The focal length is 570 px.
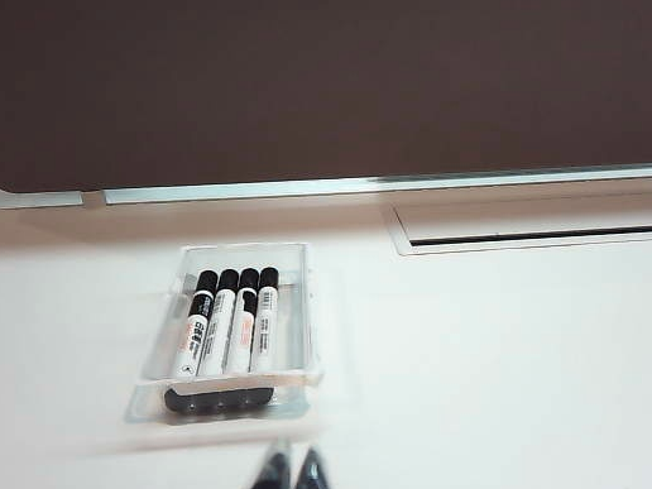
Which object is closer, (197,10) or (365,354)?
(365,354)

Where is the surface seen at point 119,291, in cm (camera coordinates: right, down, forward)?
(-16.5, 3.8, 46.8)

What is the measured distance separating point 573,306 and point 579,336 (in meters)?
0.039

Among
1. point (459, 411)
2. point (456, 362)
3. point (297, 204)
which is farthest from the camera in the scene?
point (297, 204)

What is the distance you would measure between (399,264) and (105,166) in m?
0.319

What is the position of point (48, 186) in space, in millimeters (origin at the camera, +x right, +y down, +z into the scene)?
(-282, -59, 600)

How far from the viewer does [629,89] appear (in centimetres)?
59.2

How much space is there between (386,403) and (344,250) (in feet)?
0.659

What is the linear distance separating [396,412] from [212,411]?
0.353 ft

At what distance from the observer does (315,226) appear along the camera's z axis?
56.7 centimetres

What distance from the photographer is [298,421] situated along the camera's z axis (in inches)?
13.03

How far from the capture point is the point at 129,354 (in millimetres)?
393

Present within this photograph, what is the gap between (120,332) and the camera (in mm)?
417

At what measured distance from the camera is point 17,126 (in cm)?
56.5

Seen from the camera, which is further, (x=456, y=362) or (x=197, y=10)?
(x=197, y=10)

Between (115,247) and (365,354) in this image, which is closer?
(365,354)

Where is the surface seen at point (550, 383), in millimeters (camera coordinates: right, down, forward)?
(139, 86, 352)

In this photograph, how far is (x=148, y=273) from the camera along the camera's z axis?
49.3cm

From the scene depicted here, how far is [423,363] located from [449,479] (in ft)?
0.305

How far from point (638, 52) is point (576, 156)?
0.389ft

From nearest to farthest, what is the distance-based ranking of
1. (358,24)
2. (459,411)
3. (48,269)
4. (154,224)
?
(459,411) < (48,269) < (358,24) < (154,224)

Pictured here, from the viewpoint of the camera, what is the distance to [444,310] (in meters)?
0.430

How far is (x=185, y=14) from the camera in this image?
0.522 metres
